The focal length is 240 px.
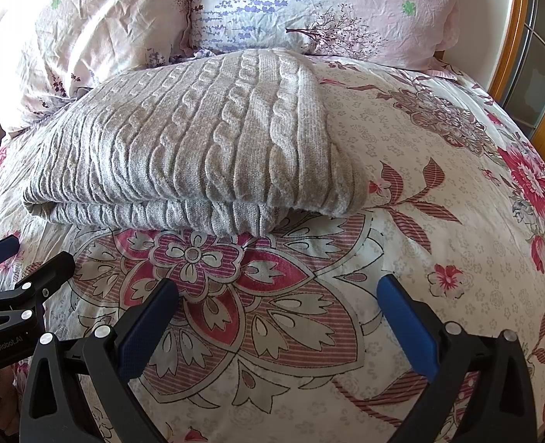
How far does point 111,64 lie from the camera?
9.72 inches

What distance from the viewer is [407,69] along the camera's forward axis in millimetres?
282

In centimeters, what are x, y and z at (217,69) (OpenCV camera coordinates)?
(-4.0, -10.8, 14.3)

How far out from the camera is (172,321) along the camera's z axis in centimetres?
9.5

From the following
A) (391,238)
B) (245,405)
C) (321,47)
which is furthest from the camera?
(321,47)

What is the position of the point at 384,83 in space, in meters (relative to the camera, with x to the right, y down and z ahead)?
(0.139, -0.170, 0.235)

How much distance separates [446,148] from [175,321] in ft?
0.790

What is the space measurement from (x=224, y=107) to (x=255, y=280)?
87 millimetres

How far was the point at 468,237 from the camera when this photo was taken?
0.114m

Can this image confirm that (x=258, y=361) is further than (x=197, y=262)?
No

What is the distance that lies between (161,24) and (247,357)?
401mm

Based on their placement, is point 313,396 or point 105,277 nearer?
point 313,396

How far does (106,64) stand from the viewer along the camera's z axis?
0.244m

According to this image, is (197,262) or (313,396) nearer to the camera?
(313,396)

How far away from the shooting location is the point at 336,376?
0.259 feet

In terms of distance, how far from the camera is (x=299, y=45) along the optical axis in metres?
0.279

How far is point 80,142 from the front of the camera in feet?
0.327

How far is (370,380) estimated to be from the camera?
76 millimetres

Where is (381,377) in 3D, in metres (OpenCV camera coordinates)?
(0.045, 0.066, 0.077)

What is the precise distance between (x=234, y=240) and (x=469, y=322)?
13.4 cm

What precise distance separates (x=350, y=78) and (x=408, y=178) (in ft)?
0.551

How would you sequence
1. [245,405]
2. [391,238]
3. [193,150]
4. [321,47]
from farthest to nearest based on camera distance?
1. [321,47]
2. [391,238]
3. [193,150]
4. [245,405]

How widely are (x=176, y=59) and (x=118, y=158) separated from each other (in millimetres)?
282
